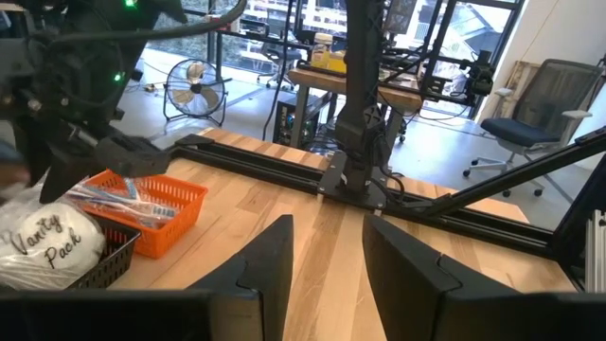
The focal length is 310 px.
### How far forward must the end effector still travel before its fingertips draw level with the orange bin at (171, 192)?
About 32.3 cm.

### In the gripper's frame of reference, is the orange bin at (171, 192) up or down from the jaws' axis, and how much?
You'd move 12.8 cm down.

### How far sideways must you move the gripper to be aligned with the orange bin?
Close to 21.0 cm to the left.

